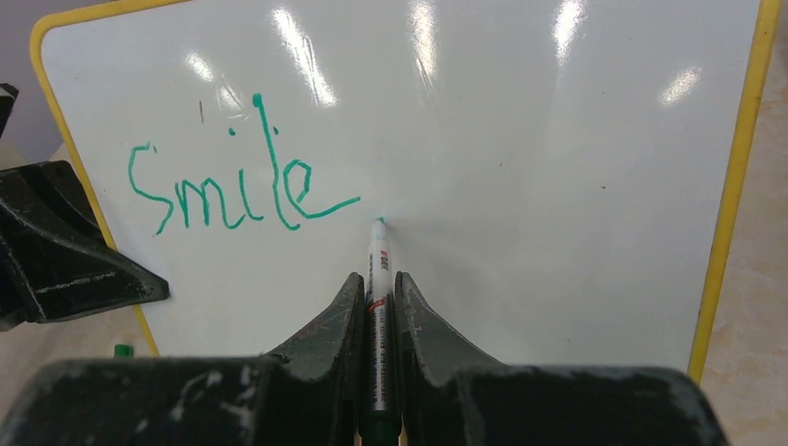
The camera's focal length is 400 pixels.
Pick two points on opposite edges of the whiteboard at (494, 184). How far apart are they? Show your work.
Physical size ≈ 34.2 cm
Edge pixels: (90, 184), (722, 184)
Size in the image = 722 - 90 = 632 px
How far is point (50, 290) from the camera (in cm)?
26.1
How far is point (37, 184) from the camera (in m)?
0.27
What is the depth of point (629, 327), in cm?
20.7
